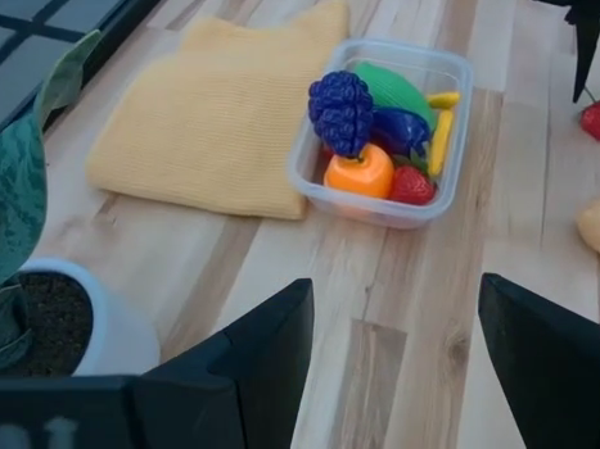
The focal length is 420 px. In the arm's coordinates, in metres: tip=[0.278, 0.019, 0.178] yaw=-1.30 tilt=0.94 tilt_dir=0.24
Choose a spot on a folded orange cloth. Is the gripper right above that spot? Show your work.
Folded orange cloth: at (217, 121)
Where the gripper would land: (360, 417)
Offset right in the picture ≈ -0.123 m
Offset up in the picture ≈ 0.225 m
Picture right, in the arm's axes = (cos(yaw), sin(yaw)) = (cos(-1.30), sin(-1.30)) = (0.267, -0.964)
Picture up, in the arm's axes = (-sin(yaw), cos(yaw)) = (0.964, 0.267)
Move = offset right · picture right + offset up · picture up = -0.123 · (0.267, -0.964) + 0.225 · (0.964, 0.267) = (0.184, 0.179) m
Goal = tip + move = (0.278, 0.019) + (0.184, 0.179) = (0.462, 0.198) m
Length of the move = √(0.184² + 0.179²) = 0.257 m
Lined up (within 0.02 m)? 0.257 ≥ 0.02, so no
